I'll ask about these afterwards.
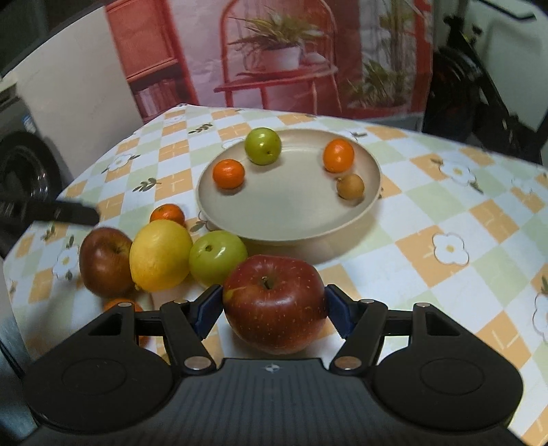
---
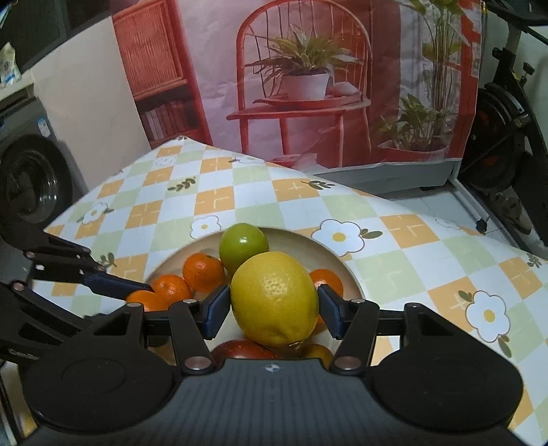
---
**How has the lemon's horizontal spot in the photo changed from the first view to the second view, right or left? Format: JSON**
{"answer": "right"}

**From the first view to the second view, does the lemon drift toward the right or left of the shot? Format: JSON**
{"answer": "right"}

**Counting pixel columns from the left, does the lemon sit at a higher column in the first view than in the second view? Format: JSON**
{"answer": "no"}

